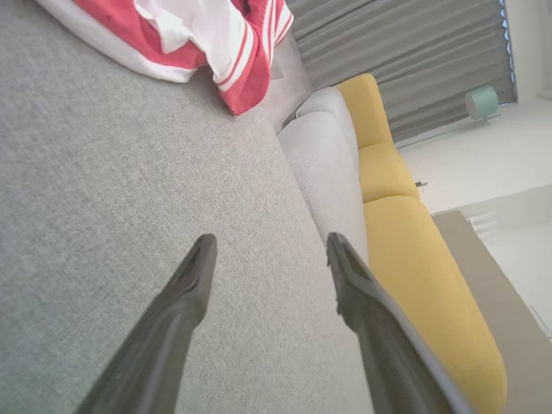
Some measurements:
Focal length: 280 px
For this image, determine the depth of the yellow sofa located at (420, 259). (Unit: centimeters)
110.4 centimeters
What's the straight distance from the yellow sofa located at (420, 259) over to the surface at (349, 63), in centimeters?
291.9 centimeters
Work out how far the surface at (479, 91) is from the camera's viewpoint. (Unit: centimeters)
278.3 centimeters
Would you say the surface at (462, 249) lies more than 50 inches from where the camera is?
yes
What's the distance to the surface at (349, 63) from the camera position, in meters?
3.324 meters
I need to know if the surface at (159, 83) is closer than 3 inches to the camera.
no
